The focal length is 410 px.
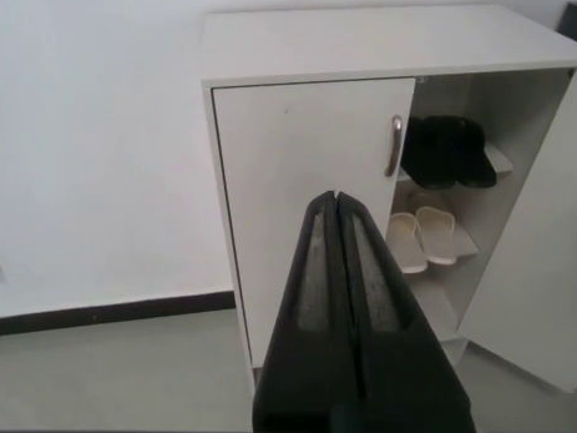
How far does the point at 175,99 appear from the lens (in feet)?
2.487

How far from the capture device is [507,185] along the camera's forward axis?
713 millimetres

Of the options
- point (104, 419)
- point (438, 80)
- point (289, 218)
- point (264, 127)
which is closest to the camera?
point (264, 127)

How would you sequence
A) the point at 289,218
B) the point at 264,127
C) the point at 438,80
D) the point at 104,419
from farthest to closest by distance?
the point at 104,419 → the point at 438,80 → the point at 289,218 → the point at 264,127

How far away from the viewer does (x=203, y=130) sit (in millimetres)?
799

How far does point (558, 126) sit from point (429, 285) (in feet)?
1.830

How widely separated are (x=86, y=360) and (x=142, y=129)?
2.107 ft

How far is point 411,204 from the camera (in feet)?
3.049

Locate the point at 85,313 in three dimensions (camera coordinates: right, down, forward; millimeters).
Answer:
(-533, 256, 1075)

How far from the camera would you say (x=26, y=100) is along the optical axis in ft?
2.388

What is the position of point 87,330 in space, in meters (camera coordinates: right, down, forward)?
(-0.542, 0.307, 1.105)

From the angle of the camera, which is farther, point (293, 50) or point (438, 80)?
point (438, 80)

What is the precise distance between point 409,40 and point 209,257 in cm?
68.3

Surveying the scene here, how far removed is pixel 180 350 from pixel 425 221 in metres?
0.700

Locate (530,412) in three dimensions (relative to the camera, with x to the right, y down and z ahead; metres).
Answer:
(0.593, 0.480, 0.958)

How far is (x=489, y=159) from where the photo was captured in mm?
717

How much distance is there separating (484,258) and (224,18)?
0.655 metres

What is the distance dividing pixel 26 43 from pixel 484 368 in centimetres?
121.1

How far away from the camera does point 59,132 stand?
2.531ft

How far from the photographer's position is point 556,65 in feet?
1.649

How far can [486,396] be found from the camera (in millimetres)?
984

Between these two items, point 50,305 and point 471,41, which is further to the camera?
point 50,305
